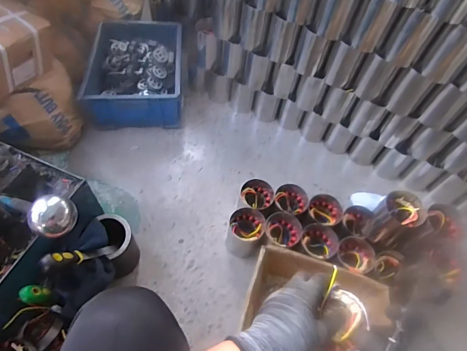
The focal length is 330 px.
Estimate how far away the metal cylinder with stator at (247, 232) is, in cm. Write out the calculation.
Opposite edges: (245, 207), (245, 258)
Actual size parallel to the image plane ~ 13.8 cm
Apparent size = 258 - 207 = 51 px
Distance from the camera = focal length * actual size / apparent size = 330 * 13.8 / 51 = 89.3 cm
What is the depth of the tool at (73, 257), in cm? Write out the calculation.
Opposite edges: (39, 263), (116, 248)
Actual size parallel to the image plane ~ 15.8 cm
Apparent size = sqrt((116 - 39)**2 + (263 - 248)**2) = 78 px
Distance from the camera = focal length * actual size / apparent size = 330 * 15.8 / 78 = 66.8 cm
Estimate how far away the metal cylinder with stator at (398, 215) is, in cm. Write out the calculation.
Opposite edges: (363, 235), (421, 201)
Actual size parallel to the image plane ~ 16.6 cm
Apparent size = sqrt((421 - 363)**2 + (235 - 201)**2) = 67 px
Distance from the camera = focal length * actual size / apparent size = 330 * 16.6 / 67 = 81.8 cm
